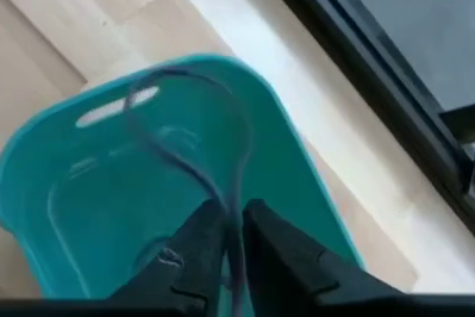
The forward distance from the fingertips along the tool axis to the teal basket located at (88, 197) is 2.3 inches.
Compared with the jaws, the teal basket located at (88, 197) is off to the left.
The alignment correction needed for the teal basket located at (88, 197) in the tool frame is 2.4 inches left and 0.9 inches down.
